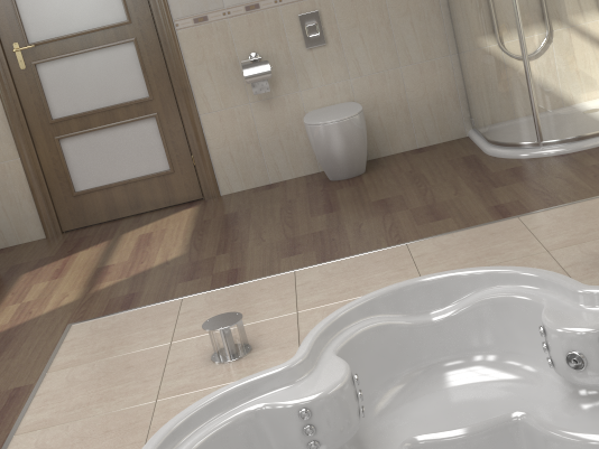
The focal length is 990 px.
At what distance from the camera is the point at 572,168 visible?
15.7 feet

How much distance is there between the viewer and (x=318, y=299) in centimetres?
393

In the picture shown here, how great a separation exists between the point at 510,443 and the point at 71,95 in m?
3.46

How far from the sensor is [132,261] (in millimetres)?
5096

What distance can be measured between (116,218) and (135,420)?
9.41ft

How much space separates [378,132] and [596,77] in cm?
141

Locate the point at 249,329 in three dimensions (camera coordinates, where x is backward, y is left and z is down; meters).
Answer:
(-3.81, 0.19, 0.40)

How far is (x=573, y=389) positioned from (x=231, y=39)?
10.2ft

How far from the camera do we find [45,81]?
580cm

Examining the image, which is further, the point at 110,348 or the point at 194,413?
the point at 110,348

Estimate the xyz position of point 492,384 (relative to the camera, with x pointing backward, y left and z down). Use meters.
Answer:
(-3.73, -0.73, 0.60)

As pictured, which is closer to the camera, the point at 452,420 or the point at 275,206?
the point at 452,420

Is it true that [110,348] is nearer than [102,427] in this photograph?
No

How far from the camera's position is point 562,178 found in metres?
4.66

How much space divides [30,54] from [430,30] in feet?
7.53

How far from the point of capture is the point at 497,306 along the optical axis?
370cm

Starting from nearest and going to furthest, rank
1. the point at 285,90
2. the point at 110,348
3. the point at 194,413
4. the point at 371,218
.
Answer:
1. the point at 194,413
2. the point at 110,348
3. the point at 371,218
4. the point at 285,90

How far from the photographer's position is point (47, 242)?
5.92 metres

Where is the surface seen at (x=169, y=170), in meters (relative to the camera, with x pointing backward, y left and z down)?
(-5.95, 0.77, -0.32)

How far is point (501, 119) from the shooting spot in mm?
5236

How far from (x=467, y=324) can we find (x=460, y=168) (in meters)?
1.65

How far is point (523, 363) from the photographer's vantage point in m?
3.70

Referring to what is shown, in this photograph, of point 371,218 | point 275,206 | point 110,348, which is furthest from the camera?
point 275,206
